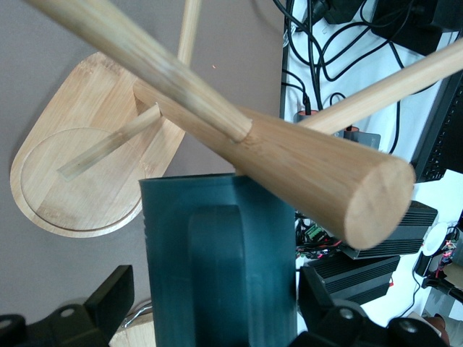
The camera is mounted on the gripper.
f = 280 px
For reaching the cup near (217, 260), does the peg rack near (289, 155) go up or down in the picture?
(A) up
(B) down
Answer:
B
In the picture, would the peg rack near (289, 155) be moved right or left to get to the cup near (217, 260)?
(A) right
(B) left
Answer:
B
